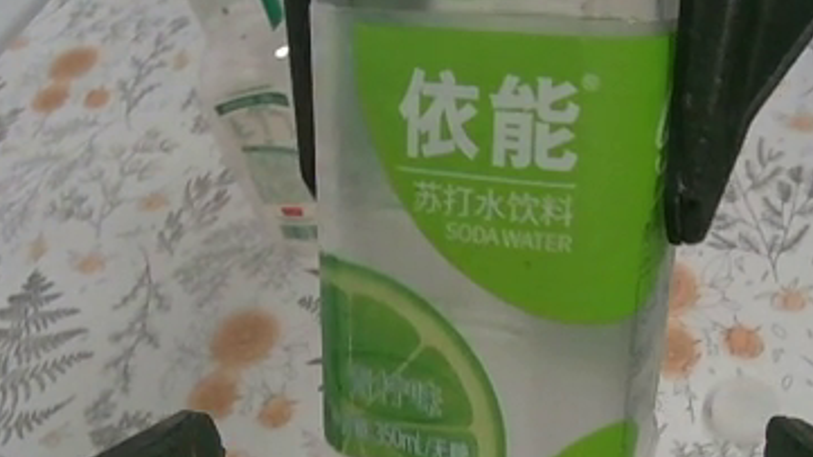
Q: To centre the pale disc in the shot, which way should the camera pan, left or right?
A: Right.
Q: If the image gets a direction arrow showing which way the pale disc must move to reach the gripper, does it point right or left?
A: Left.
